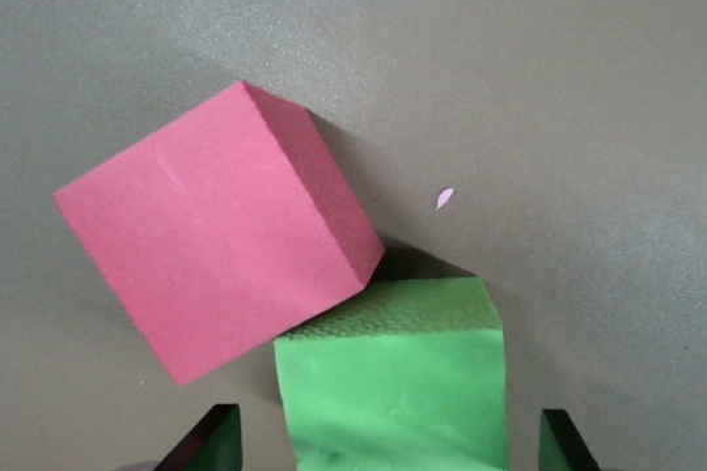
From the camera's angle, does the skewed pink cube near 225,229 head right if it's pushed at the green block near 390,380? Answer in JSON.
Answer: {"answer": "yes"}
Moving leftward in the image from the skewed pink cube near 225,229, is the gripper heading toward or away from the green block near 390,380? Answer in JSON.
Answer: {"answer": "away from"}
